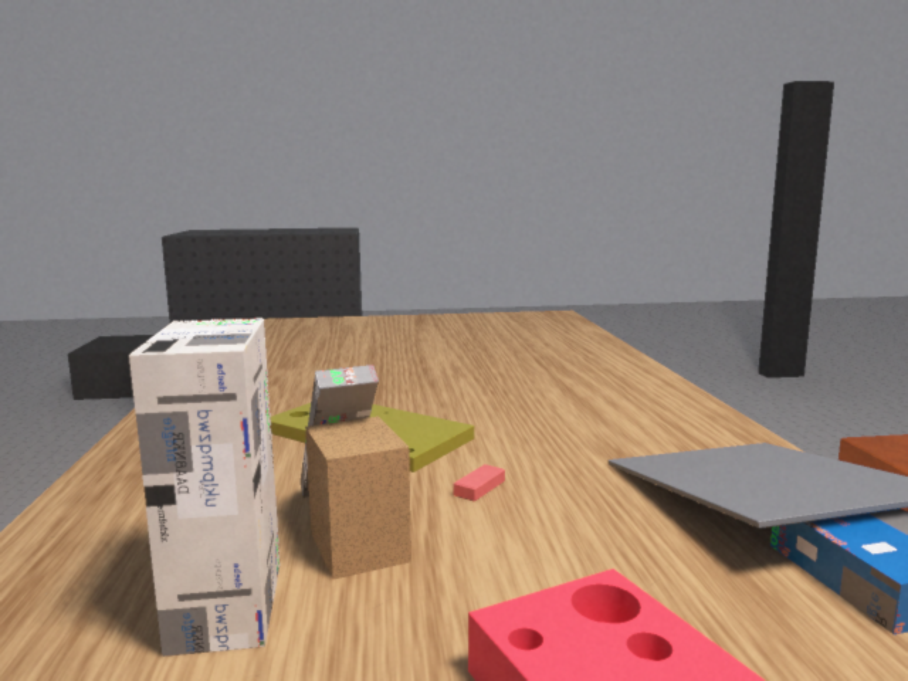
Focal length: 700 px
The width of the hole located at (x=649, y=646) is 0.9 inches.
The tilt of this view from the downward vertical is 78 deg.
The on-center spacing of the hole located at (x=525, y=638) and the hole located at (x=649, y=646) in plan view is 2.4 inches.
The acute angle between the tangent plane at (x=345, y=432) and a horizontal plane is 0 deg.
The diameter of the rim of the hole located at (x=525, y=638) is 0.7 inches.
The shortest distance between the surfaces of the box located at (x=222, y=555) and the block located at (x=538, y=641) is 4.6 inches.
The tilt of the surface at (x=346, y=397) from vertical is 37 deg.
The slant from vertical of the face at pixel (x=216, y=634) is 0 deg.
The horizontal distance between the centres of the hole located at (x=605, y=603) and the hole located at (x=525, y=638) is 2.2 inches.
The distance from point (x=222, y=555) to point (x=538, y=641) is 6.9 inches.
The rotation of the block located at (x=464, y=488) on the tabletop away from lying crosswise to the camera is 56 deg.
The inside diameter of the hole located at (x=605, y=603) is 1.5 inches.
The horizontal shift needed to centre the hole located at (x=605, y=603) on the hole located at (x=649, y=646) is 1.5 inches.
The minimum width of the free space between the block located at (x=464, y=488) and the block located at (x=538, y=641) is 7.1 inches.
